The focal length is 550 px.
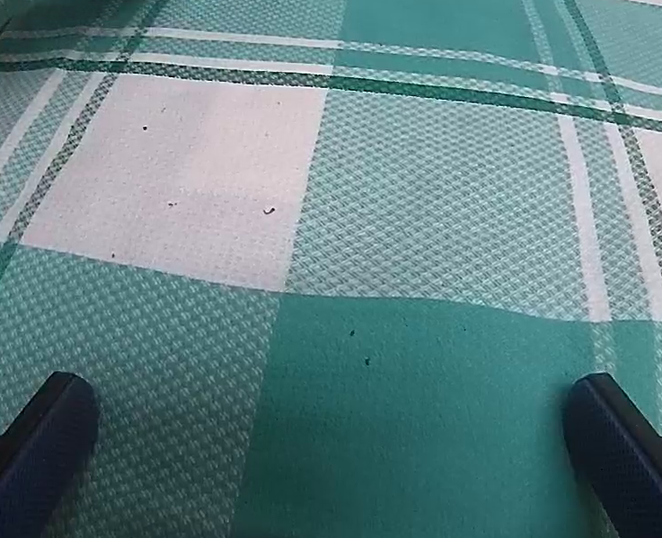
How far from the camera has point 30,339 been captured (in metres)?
0.117

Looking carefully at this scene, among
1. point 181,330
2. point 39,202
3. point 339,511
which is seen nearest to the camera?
point 339,511

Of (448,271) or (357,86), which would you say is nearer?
(448,271)

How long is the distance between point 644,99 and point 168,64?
0.563 ft

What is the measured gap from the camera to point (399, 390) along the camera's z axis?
11.4 cm

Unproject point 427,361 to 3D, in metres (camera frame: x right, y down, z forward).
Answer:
(0.021, 0.020, 0.117)

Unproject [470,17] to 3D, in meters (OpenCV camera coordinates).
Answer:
(0.055, -0.097, 0.196)

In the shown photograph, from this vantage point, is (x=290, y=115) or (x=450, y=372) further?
(x=290, y=115)

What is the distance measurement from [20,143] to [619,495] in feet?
0.609

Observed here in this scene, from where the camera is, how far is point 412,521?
0.322 ft

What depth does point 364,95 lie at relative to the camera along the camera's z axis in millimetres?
167

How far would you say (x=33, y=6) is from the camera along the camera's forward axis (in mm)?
207

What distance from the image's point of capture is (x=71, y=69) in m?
0.176

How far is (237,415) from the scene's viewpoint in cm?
11.0

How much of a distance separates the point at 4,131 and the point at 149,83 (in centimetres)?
5.3

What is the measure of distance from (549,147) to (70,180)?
14.2cm

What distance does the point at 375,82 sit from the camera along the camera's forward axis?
17.1cm

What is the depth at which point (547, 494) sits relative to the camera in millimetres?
100

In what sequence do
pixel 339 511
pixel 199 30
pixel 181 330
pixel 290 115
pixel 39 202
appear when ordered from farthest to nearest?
pixel 199 30 > pixel 290 115 > pixel 39 202 > pixel 181 330 > pixel 339 511

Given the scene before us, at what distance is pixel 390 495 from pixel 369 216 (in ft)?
0.228

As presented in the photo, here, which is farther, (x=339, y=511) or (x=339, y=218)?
(x=339, y=218)

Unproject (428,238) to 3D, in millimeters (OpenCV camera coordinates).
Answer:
(24, -7, 136)

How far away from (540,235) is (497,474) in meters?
0.064
